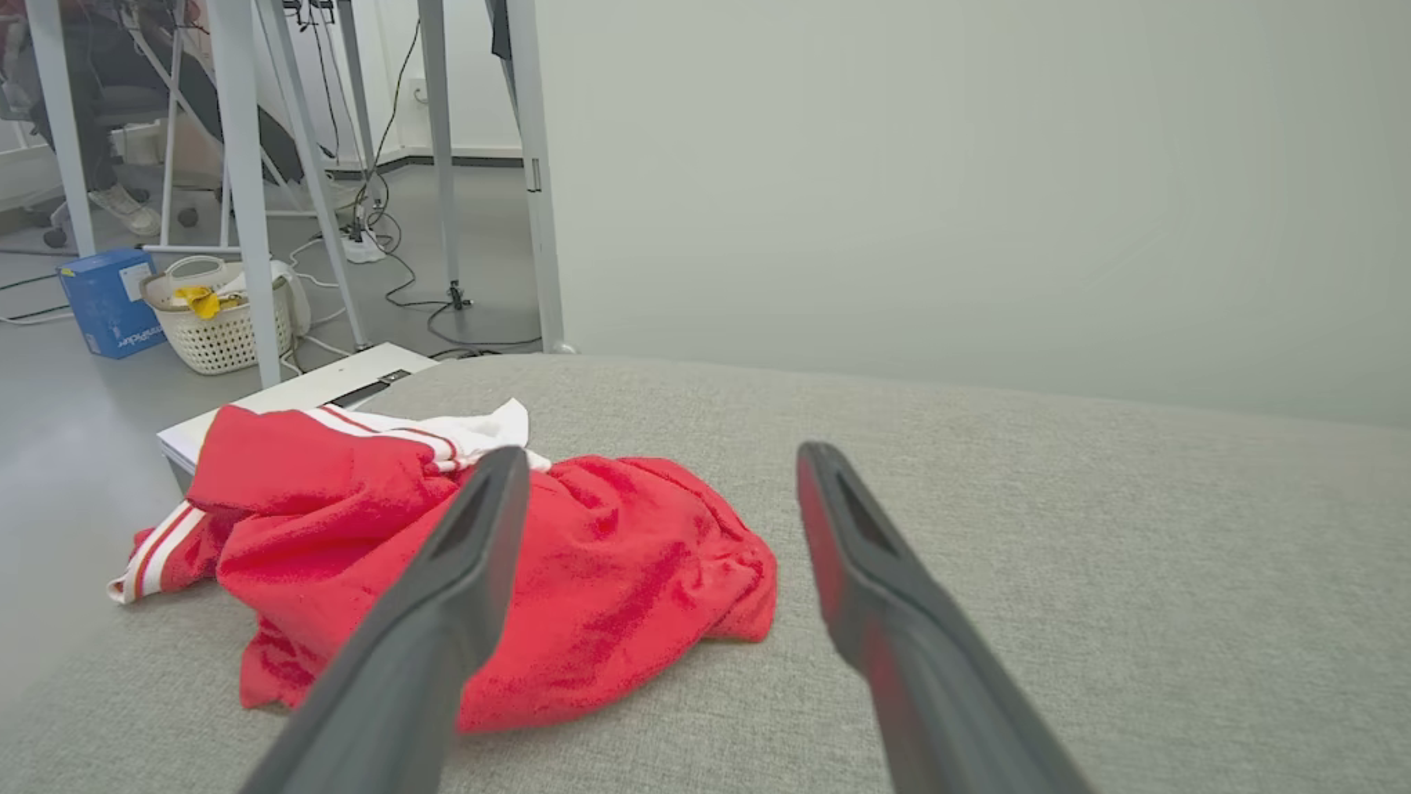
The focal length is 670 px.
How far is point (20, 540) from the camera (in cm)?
85.7
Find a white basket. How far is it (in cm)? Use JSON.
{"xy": [210, 340], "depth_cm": 115.7}
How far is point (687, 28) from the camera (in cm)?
56.6
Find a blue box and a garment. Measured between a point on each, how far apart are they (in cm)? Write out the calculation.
Blue box: at (100, 278), depth ≈ 122.2 cm
Garment: at (326, 482), depth ≈ 25.5 cm
Offset in the image plane ≈ 92.0 cm
Depth offset = 122.2 − 25.5 = 96.7 cm
Distance = √(offset in the image plane² + depth offset²) = √(92.0² + 96.7²) = 133.5 cm
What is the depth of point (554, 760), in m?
0.216
